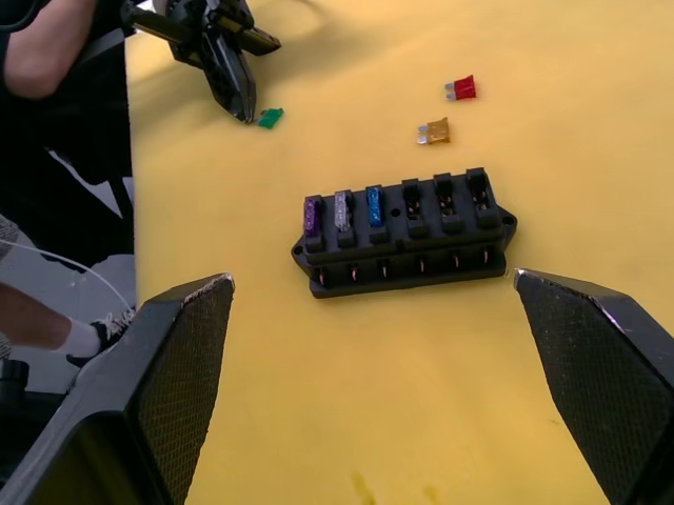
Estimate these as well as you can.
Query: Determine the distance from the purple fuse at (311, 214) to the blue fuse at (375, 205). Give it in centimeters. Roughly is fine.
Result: I'd say 3 centimeters.
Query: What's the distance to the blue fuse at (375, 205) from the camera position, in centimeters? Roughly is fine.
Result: The depth is 19 centimeters.
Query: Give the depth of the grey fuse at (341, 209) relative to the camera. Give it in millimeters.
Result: Roughly 191 millimeters.
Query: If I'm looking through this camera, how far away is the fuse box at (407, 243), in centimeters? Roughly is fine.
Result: 18 centimeters, roughly.
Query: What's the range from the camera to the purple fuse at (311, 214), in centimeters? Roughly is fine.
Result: Looks like 19 centimeters.
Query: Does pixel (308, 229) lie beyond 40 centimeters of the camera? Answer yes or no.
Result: No.
